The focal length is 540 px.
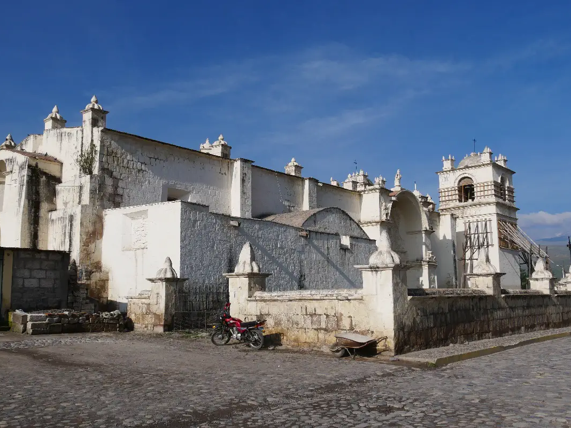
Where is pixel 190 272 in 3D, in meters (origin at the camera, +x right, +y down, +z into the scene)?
(-2.92, 1.79, 16.45)

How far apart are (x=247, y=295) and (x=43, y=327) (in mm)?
5697

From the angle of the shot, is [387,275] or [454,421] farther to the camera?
[387,275]

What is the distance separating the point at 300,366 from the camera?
9.19m

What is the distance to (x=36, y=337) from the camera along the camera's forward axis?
1345 centimetres

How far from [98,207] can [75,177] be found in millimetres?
1785

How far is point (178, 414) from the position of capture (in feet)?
18.6

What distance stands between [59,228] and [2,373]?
11.8 meters

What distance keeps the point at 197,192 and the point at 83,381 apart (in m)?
15.8

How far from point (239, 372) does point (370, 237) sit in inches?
920

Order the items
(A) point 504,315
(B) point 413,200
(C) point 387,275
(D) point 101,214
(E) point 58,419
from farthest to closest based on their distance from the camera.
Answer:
(B) point 413,200 > (D) point 101,214 > (A) point 504,315 > (C) point 387,275 > (E) point 58,419

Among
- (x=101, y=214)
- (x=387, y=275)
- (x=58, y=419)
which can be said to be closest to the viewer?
(x=58, y=419)

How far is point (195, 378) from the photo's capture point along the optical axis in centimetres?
783

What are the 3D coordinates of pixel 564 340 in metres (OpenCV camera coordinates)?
(7.79, 3.52, 14.97)

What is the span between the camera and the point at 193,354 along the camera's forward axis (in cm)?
1072

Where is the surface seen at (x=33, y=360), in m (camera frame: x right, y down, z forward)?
(-4.50, 2.62, 9.54)

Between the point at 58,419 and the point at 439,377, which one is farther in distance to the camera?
the point at 439,377

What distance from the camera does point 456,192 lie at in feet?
134

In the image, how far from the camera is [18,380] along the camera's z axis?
747 centimetres

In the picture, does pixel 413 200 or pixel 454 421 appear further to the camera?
pixel 413 200

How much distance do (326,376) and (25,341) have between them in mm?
8000

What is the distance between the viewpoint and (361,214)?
107 feet

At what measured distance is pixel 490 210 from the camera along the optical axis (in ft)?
126
